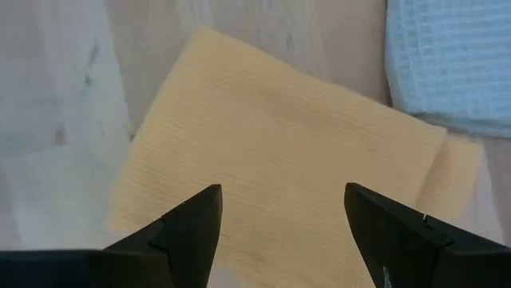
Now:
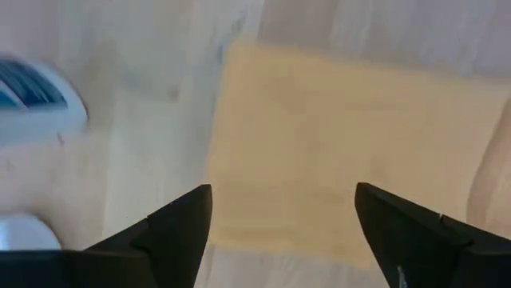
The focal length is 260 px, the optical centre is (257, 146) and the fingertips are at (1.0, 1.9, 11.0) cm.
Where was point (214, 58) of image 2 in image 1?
[86, 87]
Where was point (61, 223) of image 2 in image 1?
out of view
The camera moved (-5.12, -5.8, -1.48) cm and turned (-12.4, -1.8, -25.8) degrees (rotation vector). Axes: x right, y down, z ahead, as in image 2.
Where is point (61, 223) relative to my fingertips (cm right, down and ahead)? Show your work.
Match in image 1: out of view, so can't triangulate
Estimated depth ≈ 21.9 cm
Right of the camera ≈ -16.8 cm
Down from the camera ≈ 6.6 cm
From the fingertips = (right, down, depth) − fingertips = (-16.8, 6.6, 21.9) − (1.0, 1.9, 11.0) = (-17.8, 4.7, 10.9) cm
Would the fingertips close on that exact spot? no
